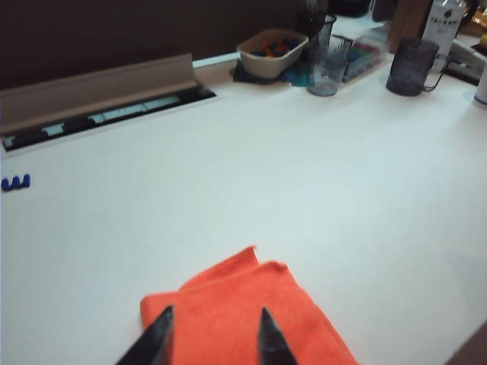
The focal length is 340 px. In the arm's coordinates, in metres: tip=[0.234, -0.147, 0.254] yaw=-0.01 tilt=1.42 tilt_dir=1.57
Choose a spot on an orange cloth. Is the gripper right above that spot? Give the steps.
Orange cloth: pixel (244, 323)
Spot straight below the gripper: below the picture
Offset right in the picture ~ 0.000 m
Offset up in the picture ~ 0.123 m
Picture right, in the arm's axes = (cos(yaw), sin(yaw)) = (cos(-0.01), sin(-0.01)) = (1.000, -0.010)
Picture up, in the arm's axes = (-sin(yaw), cos(yaw)) = (0.010, 1.000)
Move = offset right * picture right + offset up * picture up = 0.000 * (1.000, -0.010) + 0.123 * (0.010, 1.000) = (0.001, 0.123) m
New position = tip + move = (0.234, -0.147) + (0.001, 0.123) = (0.235, -0.024) m
Length of the move = sqrt(0.001**2 + 0.123**2) = 0.123 m
Lined up (within 0.02 m)? 0.123 >= 0.02, so no
